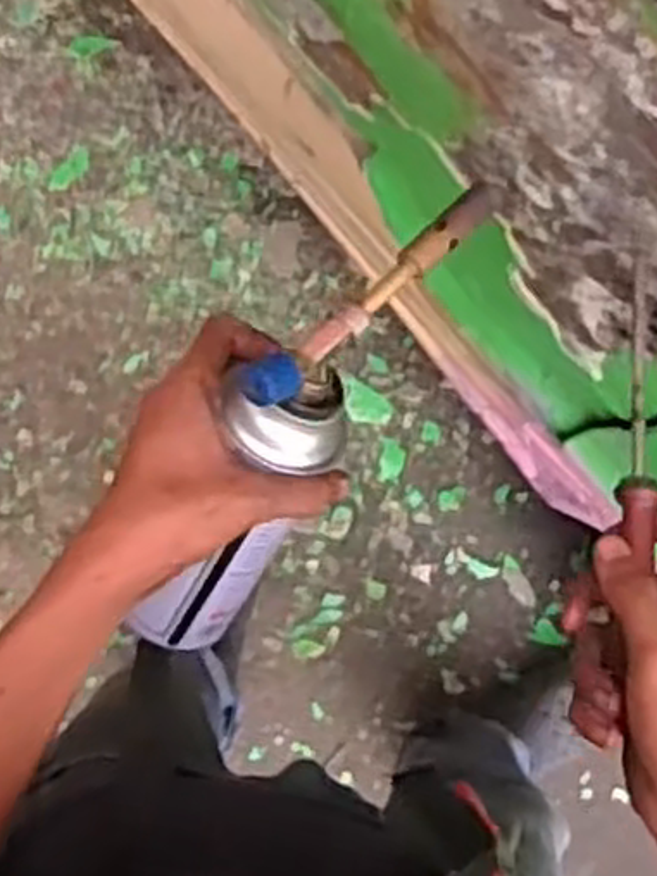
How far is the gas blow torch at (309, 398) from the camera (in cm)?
57.3
